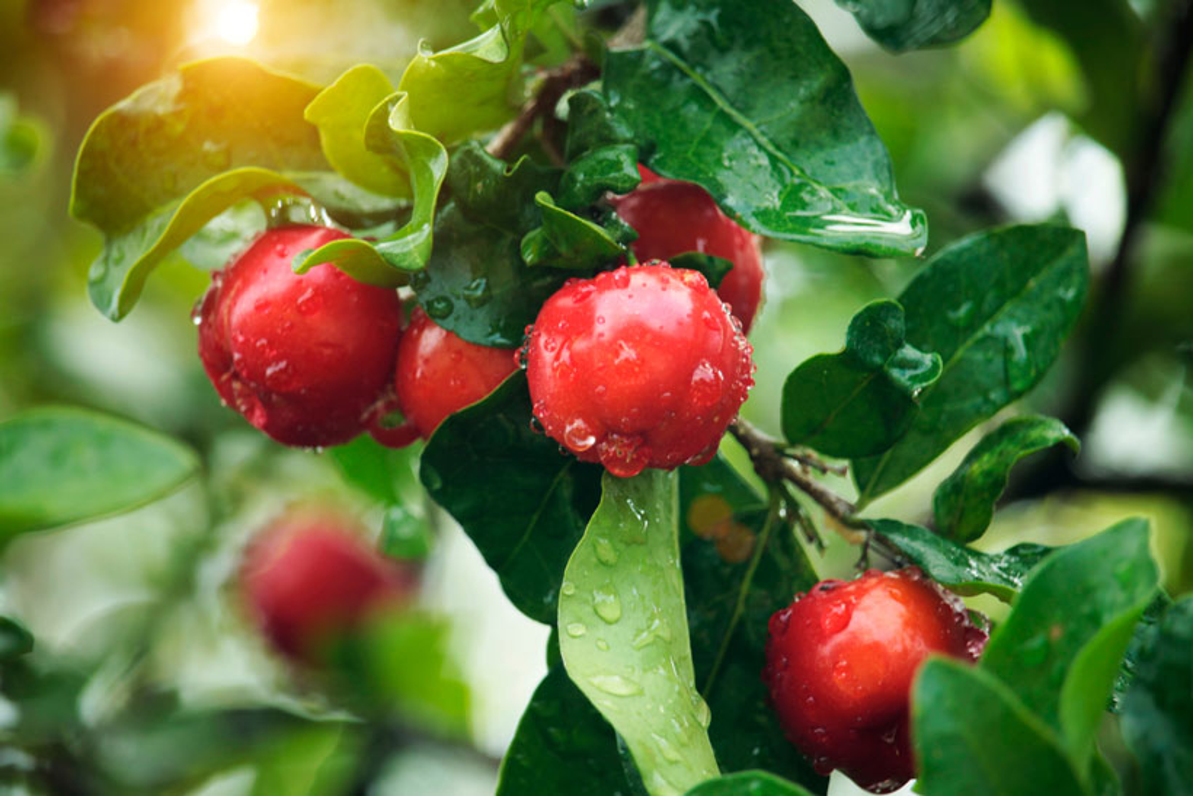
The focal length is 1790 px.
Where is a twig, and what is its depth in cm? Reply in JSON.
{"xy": [789, 470], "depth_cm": 18.2}
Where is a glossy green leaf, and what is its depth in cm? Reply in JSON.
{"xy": [738, 614], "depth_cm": 18.2}
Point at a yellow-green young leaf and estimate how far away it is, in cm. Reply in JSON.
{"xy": [194, 166], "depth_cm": 17.9}
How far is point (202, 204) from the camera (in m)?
0.17
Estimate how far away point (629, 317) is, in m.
0.15
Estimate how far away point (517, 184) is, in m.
0.16
